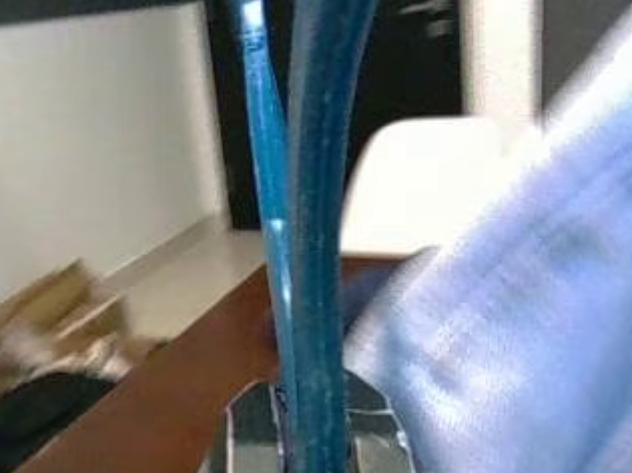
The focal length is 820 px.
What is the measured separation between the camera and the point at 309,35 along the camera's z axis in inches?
2.54

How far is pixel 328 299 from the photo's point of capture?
0.252 feet

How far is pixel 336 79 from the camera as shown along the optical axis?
2.59 inches

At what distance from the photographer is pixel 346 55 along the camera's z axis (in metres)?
0.065

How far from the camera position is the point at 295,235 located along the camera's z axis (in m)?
0.073
